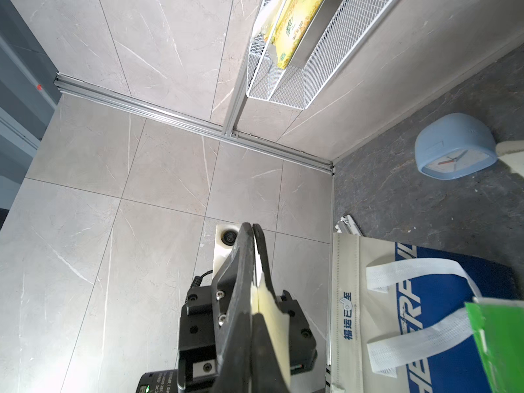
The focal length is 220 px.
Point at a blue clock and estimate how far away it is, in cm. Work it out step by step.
Position in the image: (454, 149)
Edge pixels: (442, 117), (464, 176)
Apparent size = √((464 − 442)² + (176 − 117)²) = 63 px
True size ≈ 10.6 cm
Depth = focal length × true size ÷ apparent size = 220 × 10.6 ÷ 63 = 37.0 cm
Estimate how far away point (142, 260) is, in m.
0.636
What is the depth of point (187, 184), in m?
0.725
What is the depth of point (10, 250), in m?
0.562
